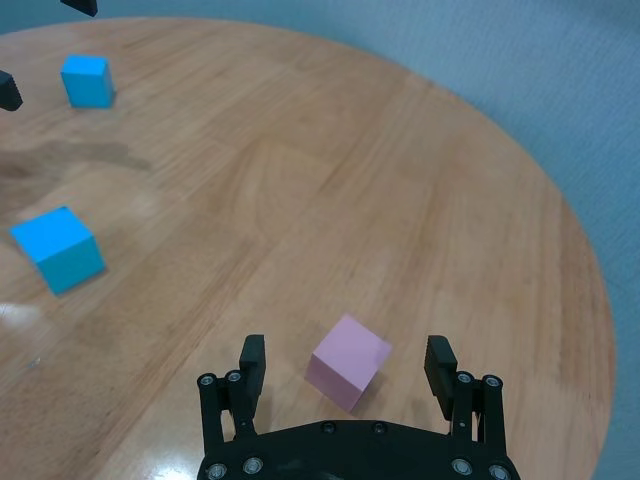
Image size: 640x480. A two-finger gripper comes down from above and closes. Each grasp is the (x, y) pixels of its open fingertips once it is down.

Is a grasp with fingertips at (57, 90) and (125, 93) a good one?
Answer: Yes

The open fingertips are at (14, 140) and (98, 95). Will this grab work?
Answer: No

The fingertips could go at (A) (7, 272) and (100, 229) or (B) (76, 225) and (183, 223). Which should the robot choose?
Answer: A

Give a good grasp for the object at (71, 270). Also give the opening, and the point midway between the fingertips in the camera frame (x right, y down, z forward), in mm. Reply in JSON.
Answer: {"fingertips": [[15, 285], [107, 236]], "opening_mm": 53, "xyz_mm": [-148, 10, 227]}

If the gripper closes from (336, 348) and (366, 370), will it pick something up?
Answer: No

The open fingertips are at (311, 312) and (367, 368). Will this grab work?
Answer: No

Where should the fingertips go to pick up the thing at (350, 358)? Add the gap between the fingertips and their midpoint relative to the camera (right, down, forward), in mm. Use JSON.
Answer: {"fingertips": [[305, 340], [384, 401]], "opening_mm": 52, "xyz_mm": [13, 69, 212]}

